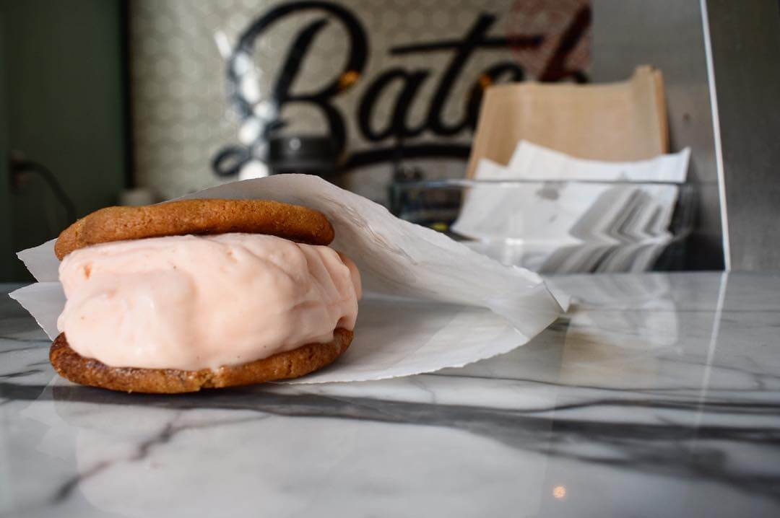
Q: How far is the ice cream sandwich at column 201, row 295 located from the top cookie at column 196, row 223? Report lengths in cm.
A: 2.2 cm
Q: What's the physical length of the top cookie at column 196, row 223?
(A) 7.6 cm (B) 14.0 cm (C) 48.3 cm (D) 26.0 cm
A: (A)
